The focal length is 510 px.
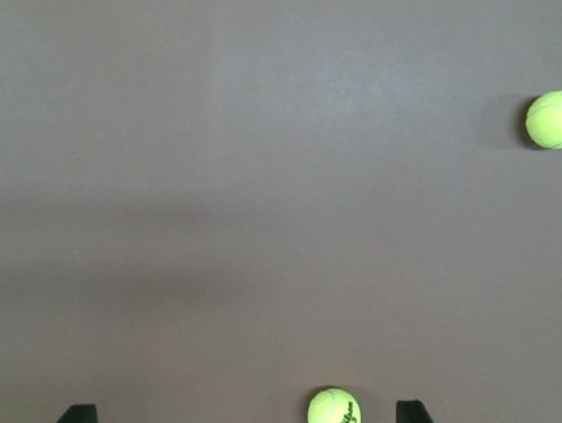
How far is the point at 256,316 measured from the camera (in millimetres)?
653

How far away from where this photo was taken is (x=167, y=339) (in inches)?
25.77

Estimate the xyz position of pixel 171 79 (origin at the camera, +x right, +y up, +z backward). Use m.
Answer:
(-0.130, 0.157, -0.604)

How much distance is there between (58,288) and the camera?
0.640 metres

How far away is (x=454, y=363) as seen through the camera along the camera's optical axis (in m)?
0.670

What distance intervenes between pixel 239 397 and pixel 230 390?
15 mm

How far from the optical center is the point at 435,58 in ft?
2.000

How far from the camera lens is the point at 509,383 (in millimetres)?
677

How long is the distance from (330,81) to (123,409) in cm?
50.1

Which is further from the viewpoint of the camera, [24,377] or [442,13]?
[24,377]

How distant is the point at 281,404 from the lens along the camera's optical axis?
67.3cm

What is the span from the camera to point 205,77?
1.985 feet

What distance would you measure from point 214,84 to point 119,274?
0.869 ft

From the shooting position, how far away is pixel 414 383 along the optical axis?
67.3cm

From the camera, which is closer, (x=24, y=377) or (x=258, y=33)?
(x=258, y=33)

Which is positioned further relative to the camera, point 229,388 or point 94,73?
point 229,388

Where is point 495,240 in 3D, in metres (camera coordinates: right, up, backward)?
(0.276, -0.037, -0.647)

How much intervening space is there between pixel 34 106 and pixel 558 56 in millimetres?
634

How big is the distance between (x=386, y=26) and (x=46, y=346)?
58.5 centimetres

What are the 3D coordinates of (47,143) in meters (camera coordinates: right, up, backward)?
(-0.282, 0.082, -0.611)

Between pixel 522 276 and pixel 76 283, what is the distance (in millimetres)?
575
